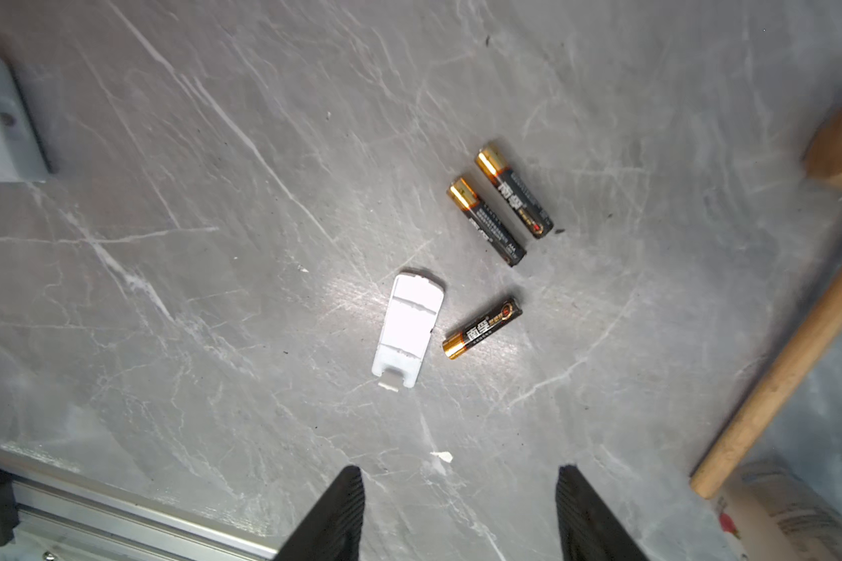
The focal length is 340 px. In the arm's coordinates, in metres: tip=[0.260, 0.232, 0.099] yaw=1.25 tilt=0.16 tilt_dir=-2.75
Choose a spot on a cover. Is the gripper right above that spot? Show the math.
Cover: at (408, 331)
Spot straight below the gripper: (479, 345)
Error right in the picture ≈ -0.037 m
Error up in the picture ≈ 0.001 m
Picture right, in the arm's axes = (cos(yaw), sin(yaw)) = (cos(1.25), sin(1.25)) = (0.315, 0.949)
Picture up, in the arm's axes = (-sin(yaw), cos(yaw)) = (-0.949, 0.315)
Move = error right · picture right + error up · picture up = -0.037 · (0.315, 0.949) + 0.001 · (-0.949, 0.315) = (-0.013, -0.035) m
New position = tip + move = (0.260, 0.232) + (-0.013, -0.035) = (0.247, 0.197) m
Distance to move = √((-0.013)² + (-0.035)²) = 0.037 m
Lined up (within 0.02 m)? 0.037 ≥ 0.02, so no
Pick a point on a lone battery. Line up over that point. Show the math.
Lone battery: at (482, 327)
Spot straight below the gripper: (479, 345)
Error right in the picture ≈ 0.001 m
Error up in the picture ≈ 0.009 m
Picture right, in the arm's axes = (cos(yaw), sin(yaw)) = (cos(1.25), sin(1.25)) = (0.315, 0.949)
Picture up, in the arm's axes = (-sin(yaw), cos(yaw)) = (-0.949, 0.315)
Move = error right · picture right + error up · picture up = 0.001 · (0.315, 0.949) + 0.009 · (-0.949, 0.315) = (-0.008, 0.004) m
New position = tip + move = (0.260, 0.232) + (-0.008, 0.004) = (0.252, 0.236) m
Distance to move = √((-0.008)² + 0.004²) = 0.009 m
Lined up before the move (within 0.02 m)? 0.009 < 0.02, so yes
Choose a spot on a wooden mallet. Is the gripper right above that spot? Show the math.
Wooden mallet: at (808, 343)
Spot straight below the gripper: (479, 345)
Error right in the picture ≈ 0.146 m
Error up in the picture ≈ 0.008 m
Picture right, in the arm's axes = (cos(yaw), sin(yaw)) = (cos(1.25), sin(1.25)) = (0.315, 0.949)
Picture up, in the arm's axes = (-sin(yaw), cos(yaw)) = (-0.949, 0.315)
Move = error right · picture right + error up · picture up = 0.146 · (0.315, 0.949) + 0.008 · (-0.949, 0.315) = (0.038, 0.141) m
New position = tip + move = (0.260, 0.232) + (0.038, 0.141) = (0.298, 0.373) m
Distance to move = √(0.038² + 0.141²) = 0.146 m
Lined up (within 0.02 m)? 0.146 ≥ 0.02, so no
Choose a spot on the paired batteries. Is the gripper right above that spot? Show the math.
Paired batteries: at (513, 192)
Spot straight below the gripper: (479, 345)
Error right in the picture ≈ 0.013 m
Error up in the picture ≈ 0.069 m
Picture right, in the arm's axes = (cos(yaw), sin(yaw)) = (cos(1.25), sin(1.25)) = (0.315, 0.949)
Picture up, in the arm's axes = (-sin(yaw), cos(yaw)) = (-0.949, 0.315)
Move = error right · picture right + error up · picture up = 0.013 · (0.315, 0.949) + 0.069 · (-0.949, 0.315) = (-0.061, 0.034) m
New position = tip + move = (0.260, 0.232) + (-0.061, 0.034) = (0.199, 0.266) m
Distance to move = √((-0.061)² + 0.034²) = 0.070 m
Lined up (within 0.02 m)? 0.070 ≥ 0.02, so no
